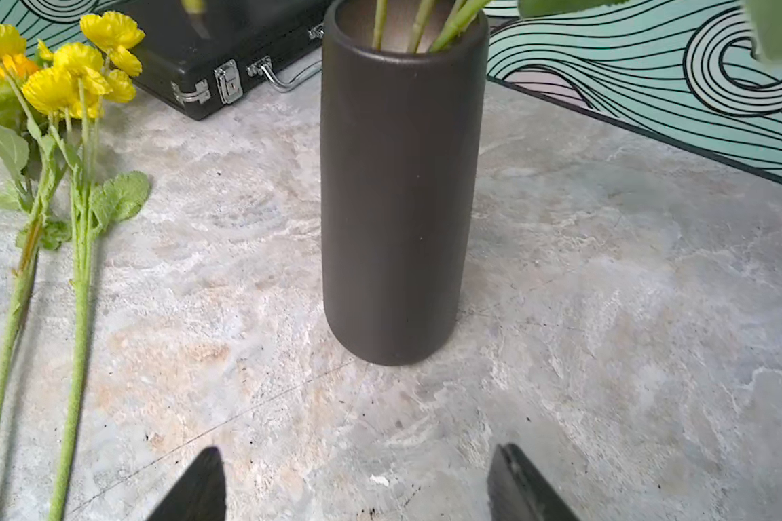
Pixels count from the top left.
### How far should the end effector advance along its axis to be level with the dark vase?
14.8 cm

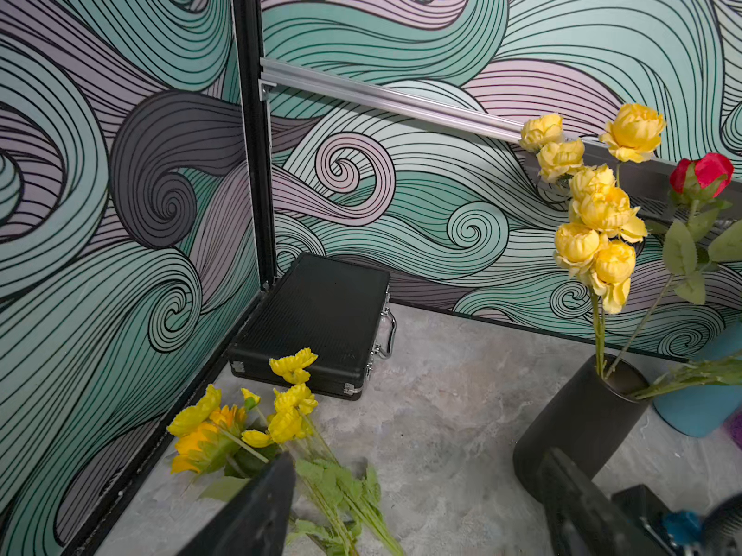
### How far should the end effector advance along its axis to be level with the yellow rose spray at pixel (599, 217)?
22.9 cm

